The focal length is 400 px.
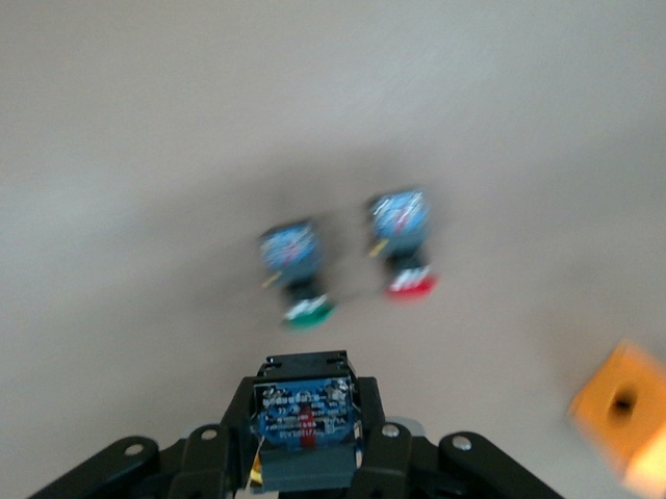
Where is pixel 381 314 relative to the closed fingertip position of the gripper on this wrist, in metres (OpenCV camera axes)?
(0.050, -0.006, 0.179)

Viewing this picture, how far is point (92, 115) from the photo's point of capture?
0.994 ft

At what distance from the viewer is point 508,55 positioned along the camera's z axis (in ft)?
0.939

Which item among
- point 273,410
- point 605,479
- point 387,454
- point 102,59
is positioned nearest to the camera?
point 387,454

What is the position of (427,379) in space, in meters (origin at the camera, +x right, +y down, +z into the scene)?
(0.082, 0.115, 0.359)

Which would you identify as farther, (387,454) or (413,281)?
(413,281)

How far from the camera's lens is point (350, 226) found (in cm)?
32.3

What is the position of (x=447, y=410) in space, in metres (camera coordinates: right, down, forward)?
(0.103, 0.146, 0.367)

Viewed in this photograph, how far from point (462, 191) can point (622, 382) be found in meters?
0.204

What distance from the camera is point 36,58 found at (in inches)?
11.52

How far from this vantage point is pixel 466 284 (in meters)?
0.334

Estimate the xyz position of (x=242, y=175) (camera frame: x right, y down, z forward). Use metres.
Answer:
(-0.072, -0.059, 0.314)

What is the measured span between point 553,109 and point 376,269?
17.9cm

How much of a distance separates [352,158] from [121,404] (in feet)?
1.018

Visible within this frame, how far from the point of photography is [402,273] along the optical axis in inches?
12.05

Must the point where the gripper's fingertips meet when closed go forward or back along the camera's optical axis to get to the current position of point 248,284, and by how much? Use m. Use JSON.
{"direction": "forward", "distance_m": 0.175}

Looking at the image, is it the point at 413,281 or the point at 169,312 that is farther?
the point at 169,312

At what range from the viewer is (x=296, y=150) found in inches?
12.11

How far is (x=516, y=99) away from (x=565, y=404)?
0.892ft

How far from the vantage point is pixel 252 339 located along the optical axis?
0.352m

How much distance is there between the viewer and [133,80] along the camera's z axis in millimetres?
296

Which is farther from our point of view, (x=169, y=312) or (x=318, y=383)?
(x=169, y=312)

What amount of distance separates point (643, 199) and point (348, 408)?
304mm

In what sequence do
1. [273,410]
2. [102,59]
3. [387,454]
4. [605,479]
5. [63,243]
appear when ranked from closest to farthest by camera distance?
[387,454] < [273,410] < [102,59] < [63,243] < [605,479]

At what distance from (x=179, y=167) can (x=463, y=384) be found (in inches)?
11.94

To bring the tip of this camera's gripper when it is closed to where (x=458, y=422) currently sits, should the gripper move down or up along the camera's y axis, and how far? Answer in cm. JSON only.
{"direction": "down", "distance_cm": 9.9}

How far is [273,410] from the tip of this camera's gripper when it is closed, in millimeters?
21
